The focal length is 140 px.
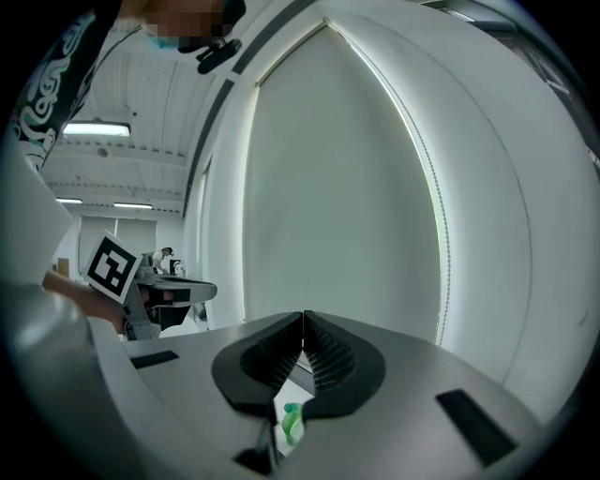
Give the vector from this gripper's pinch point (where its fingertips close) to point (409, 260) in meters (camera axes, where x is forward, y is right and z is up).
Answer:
(0.122, 0.212, 0.019)

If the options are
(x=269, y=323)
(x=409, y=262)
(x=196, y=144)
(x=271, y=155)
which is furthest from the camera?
(x=196, y=144)

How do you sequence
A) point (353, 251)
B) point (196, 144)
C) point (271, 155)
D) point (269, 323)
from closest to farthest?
point (269, 323)
point (353, 251)
point (271, 155)
point (196, 144)

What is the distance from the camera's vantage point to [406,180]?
229 millimetres

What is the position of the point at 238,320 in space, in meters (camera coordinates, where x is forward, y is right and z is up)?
(0.702, -0.348, -0.438)

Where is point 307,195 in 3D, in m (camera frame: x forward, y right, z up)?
(0.416, 0.022, 0.141)

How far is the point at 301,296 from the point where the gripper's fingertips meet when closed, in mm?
338

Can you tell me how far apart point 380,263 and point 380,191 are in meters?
0.15

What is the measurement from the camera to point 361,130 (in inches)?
11.43

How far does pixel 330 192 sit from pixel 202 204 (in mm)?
2328

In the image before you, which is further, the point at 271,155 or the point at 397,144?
the point at 271,155

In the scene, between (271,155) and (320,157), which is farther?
(271,155)

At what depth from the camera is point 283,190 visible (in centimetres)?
50.0

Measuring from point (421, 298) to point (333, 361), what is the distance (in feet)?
0.82

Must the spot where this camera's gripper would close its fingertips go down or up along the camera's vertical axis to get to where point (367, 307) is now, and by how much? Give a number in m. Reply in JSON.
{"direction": "down", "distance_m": 0.093}

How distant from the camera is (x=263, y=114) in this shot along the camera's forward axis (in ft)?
2.25

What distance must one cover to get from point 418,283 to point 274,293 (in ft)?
1.52

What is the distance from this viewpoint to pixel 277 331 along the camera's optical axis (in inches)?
3.00

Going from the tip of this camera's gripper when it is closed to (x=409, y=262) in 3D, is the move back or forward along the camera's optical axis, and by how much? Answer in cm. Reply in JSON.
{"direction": "forward", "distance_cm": 12.2}

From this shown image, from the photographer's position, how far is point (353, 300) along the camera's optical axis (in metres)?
0.30

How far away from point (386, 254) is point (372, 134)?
0.934 feet

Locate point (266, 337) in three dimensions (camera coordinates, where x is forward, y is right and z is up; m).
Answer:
(0.069, -0.019, -0.053)

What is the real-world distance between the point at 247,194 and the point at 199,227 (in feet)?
5.76

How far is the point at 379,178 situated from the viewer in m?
0.27

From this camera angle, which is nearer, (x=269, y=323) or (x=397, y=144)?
(x=269, y=323)

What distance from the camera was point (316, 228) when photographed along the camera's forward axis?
39.0 centimetres

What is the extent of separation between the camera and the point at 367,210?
0.951 ft
